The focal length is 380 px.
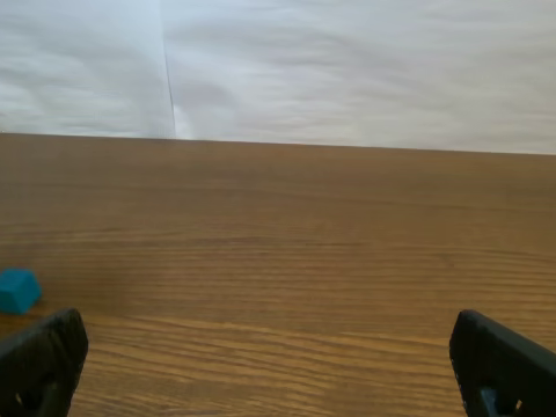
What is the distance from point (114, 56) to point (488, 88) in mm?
571

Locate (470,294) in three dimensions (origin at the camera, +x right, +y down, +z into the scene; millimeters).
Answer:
(176, 79, 349)

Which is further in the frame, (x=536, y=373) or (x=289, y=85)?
(x=289, y=85)

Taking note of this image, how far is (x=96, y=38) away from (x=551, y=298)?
0.670 m

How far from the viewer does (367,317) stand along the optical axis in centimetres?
32.3

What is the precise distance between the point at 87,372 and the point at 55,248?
0.578 ft

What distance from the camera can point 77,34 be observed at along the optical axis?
0.575 m

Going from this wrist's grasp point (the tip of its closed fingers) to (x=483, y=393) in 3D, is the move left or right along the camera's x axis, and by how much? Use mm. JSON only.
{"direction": "right", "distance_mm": 49}

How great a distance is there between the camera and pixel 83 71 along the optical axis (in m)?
0.605

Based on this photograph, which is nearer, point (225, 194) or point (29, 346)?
point (29, 346)

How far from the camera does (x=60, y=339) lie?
0.286ft

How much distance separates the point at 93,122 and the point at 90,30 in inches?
5.97

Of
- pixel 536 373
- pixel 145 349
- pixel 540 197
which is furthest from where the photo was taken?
pixel 540 197

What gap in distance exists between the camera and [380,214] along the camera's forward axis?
461mm

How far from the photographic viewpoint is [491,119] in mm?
592

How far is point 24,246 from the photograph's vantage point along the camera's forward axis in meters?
0.399

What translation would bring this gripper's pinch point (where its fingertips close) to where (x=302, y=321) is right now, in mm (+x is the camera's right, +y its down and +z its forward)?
(23, 64, 220)

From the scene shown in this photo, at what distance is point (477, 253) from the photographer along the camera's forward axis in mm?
401

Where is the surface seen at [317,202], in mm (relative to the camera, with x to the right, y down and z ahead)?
(50, -8, 483)

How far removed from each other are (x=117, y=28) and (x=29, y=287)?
419 millimetres

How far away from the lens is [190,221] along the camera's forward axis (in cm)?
44.4

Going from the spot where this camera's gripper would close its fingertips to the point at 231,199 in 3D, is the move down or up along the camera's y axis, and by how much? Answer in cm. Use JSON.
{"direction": "up", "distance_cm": 4.3}

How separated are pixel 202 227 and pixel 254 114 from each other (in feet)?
0.858

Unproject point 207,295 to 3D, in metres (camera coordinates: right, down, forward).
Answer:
(-0.064, 0.080, 0.342)

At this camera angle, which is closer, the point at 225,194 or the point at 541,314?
the point at 541,314

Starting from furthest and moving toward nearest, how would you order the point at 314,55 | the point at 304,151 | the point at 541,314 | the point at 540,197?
1. the point at 304,151
2. the point at 314,55
3. the point at 540,197
4. the point at 541,314

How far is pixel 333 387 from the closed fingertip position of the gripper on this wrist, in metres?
0.198
